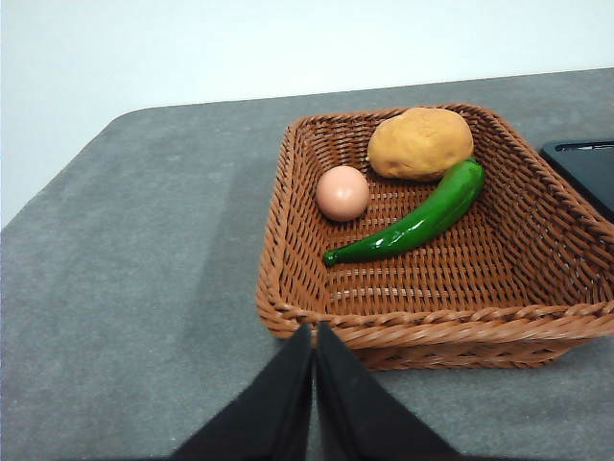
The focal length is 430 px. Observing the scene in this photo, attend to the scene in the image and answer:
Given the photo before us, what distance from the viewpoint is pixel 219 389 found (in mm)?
246

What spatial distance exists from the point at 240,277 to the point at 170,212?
0.430 ft

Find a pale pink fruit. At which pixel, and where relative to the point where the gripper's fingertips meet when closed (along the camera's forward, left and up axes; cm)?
[342, 192], offset (20.8, -2.1, 5.9)

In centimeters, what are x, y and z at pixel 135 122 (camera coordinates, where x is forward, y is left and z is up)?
(65.5, 26.7, 16.2)

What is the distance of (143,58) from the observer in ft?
2.150

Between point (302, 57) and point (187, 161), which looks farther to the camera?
point (302, 57)

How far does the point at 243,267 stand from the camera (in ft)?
1.102

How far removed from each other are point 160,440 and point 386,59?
611 mm

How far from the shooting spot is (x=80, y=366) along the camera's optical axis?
267mm

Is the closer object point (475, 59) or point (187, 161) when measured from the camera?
point (187, 161)

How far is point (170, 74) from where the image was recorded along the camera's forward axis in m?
0.668

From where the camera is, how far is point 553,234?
26.9 cm

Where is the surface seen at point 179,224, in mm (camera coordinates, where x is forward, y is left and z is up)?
(397, 122, 6)

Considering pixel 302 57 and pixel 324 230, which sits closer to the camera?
pixel 324 230

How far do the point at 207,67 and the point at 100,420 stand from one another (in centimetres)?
55.6

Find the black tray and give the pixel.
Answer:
(585, 168)

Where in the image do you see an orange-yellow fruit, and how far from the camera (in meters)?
(419, 143), 0.362 meters

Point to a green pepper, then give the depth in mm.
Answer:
(413, 221), 309 mm

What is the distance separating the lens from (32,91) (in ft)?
2.207

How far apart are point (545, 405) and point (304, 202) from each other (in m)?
0.195

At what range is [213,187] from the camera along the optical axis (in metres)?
0.450
